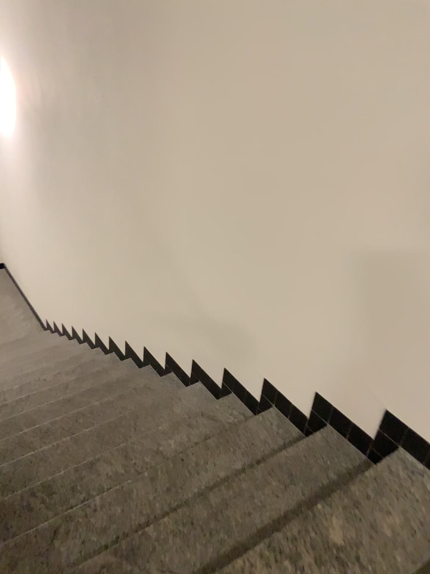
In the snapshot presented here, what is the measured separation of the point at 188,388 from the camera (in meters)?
2.87

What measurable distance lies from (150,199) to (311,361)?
1423 millimetres

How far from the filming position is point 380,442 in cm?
178

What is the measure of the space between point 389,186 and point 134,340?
8.05 ft

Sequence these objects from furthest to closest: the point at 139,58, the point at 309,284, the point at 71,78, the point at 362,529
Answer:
the point at 71,78 → the point at 139,58 → the point at 309,284 → the point at 362,529

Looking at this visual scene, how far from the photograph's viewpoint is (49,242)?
4719mm

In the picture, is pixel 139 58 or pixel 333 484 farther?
pixel 139 58

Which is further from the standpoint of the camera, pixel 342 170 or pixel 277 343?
pixel 277 343

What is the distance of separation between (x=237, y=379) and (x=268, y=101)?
1.39 metres

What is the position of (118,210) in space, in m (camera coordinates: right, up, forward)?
(-0.65, 0.48, 3.26)

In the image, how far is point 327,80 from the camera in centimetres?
163

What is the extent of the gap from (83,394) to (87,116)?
1897 millimetres

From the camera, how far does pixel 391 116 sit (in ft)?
4.81

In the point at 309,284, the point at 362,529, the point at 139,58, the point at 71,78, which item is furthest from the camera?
the point at 71,78

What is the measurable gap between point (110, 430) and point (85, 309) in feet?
6.59

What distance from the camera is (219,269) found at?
2.44 metres

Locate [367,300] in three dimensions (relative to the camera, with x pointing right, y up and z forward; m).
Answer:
(0.55, -0.07, 1.71)

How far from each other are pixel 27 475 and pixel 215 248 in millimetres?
1385

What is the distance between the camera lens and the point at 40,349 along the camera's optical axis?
4.61m

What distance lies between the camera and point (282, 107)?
1830 mm

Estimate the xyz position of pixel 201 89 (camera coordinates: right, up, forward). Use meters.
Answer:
(-0.06, 0.89, 2.22)

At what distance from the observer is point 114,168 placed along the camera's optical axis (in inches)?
124

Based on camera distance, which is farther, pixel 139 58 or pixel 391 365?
pixel 139 58
